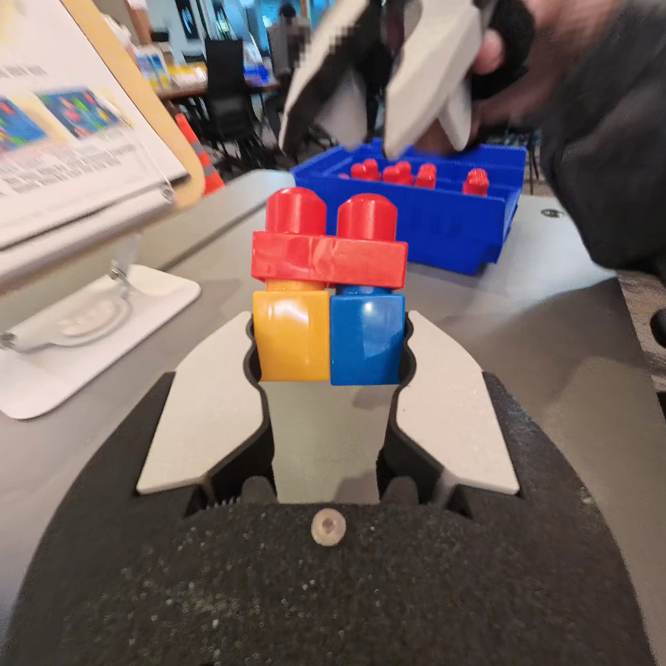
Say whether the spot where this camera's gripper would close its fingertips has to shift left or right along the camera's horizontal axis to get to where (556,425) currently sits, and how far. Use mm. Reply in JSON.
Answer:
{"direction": "right", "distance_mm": 180}

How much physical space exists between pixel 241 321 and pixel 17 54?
1.043 feet

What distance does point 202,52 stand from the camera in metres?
4.23

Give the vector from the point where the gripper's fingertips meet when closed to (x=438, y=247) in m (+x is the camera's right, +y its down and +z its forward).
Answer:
(0.138, -0.102, 0.220)

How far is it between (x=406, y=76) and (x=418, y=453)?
0.465 ft

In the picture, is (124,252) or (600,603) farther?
(124,252)

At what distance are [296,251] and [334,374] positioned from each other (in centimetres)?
5.3

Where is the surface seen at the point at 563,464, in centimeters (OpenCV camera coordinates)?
(5.2, 3.0, 6.3)

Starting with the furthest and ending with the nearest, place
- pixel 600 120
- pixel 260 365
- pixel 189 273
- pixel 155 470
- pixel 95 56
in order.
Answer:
1. pixel 189 273
2. pixel 95 56
3. pixel 600 120
4. pixel 260 365
5. pixel 155 470

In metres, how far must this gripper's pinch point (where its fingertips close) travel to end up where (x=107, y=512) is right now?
0.11

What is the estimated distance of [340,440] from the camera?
0.746ft

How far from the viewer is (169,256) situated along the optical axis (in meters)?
0.46

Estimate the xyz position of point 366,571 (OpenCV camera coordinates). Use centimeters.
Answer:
(0.5, 3.7, 4.4)

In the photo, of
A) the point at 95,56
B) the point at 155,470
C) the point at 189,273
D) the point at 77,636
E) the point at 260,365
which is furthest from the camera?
the point at 189,273

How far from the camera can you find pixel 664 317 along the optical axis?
332 millimetres

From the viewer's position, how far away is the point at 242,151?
9.667ft

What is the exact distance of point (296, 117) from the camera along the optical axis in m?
0.16

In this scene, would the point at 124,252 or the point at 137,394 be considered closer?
the point at 137,394

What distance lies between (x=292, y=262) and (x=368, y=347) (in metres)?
0.05

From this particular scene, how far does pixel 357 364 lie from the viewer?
0.12 metres

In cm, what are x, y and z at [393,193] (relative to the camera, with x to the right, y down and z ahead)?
(7.4, -17.0, 34.0)

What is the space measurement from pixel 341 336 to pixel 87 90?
341 millimetres

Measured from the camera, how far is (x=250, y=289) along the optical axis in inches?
15.00

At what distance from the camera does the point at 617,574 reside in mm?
47

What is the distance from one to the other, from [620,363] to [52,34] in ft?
1.90

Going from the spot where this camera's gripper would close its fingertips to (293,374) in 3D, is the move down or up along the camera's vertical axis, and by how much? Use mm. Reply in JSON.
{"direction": "down", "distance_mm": 27}

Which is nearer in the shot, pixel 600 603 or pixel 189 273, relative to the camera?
pixel 600 603
